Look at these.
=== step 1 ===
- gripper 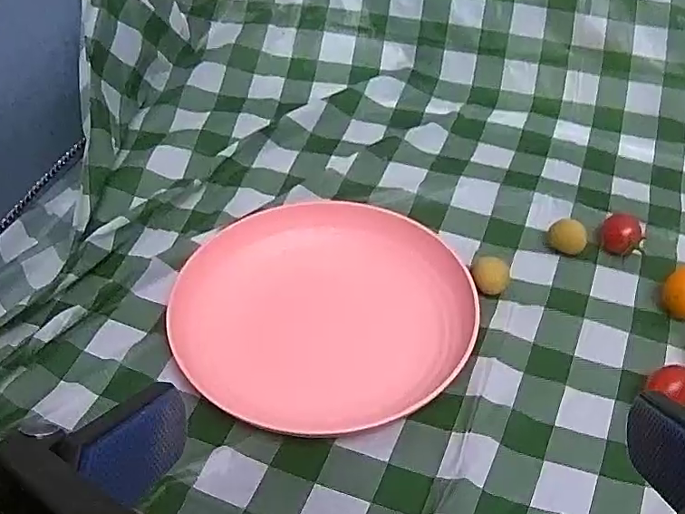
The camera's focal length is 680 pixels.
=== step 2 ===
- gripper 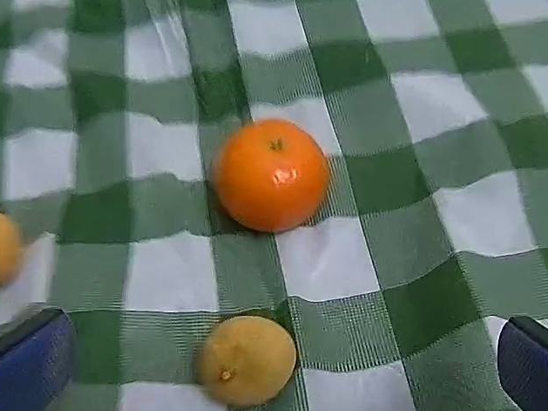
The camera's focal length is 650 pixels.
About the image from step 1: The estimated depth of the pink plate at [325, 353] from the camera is 41.6 centimetres.
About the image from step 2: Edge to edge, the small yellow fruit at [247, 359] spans 2.6 centimetres.
